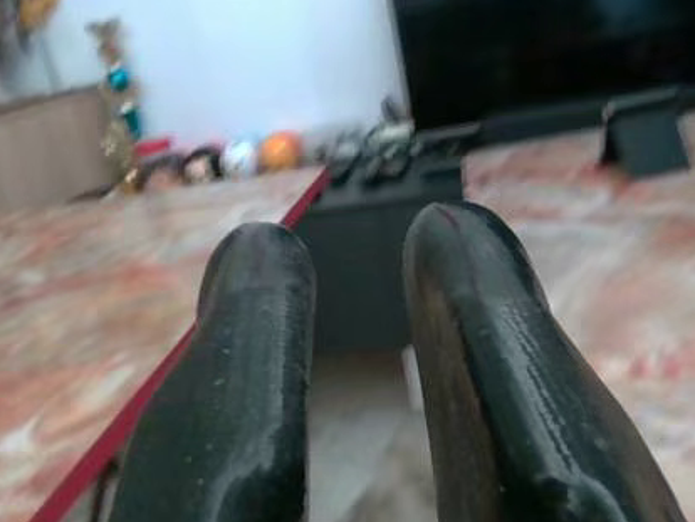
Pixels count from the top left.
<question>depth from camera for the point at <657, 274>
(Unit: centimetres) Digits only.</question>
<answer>49.1</answer>
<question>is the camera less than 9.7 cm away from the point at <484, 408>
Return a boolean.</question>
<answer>True</answer>
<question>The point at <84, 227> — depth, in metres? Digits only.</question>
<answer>0.965</answer>
